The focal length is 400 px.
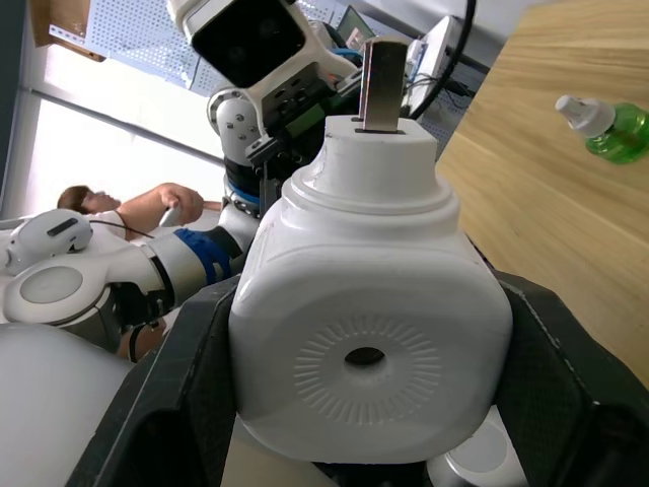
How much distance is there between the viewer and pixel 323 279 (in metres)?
0.069

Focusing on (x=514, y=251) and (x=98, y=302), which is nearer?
(x=98, y=302)

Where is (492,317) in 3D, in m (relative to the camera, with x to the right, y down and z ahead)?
(0.031, 0.014, 0.073)

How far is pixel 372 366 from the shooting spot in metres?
0.083

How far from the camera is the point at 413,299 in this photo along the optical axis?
0.071m

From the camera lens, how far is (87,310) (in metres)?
0.256

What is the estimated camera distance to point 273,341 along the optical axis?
0.241ft

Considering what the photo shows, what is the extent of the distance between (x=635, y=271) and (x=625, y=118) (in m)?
0.128

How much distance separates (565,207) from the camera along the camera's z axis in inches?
15.94

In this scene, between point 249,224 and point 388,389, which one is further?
point 249,224

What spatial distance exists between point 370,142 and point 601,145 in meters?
0.366

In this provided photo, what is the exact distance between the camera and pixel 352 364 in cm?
8.3

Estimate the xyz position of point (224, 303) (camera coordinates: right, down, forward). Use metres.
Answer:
(-0.020, 0.012, 0.079)

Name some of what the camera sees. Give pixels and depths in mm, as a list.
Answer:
- spare bottle (606, 123): 323 mm

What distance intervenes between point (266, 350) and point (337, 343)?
0.014 meters

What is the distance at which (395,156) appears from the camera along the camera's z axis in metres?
0.070

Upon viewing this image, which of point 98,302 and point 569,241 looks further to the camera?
point 569,241

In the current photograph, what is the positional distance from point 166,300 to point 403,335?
26.2 centimetres
